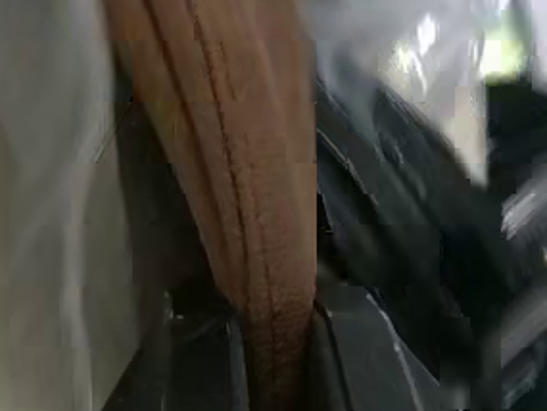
The point at 256,73 is how far from the camera in cm? A rough figure will do. 7
Find out if the point at 242,189 is farther than 20 cm from the camera No.
What's the distance from my viewpoint to the point at 225,139 in cm? A rough figure will do. 7
From the camera, how far is the point at 181,45 in cm? A rough figure will do. 7
Give me the range from the camera to the point at 223,404. Measure in cm. A rough figure will do. 7
In this picture, how far from the camera is the point at 219,371 in cm? A rough figure will do. 7
Where along the depth axis is the point at 175,304, counting from the camera in cm? A rough figure will do. 8
Distance between the point at 219,371 and the point at 181,45 please
Measure in cm. A rough figure will do. 3
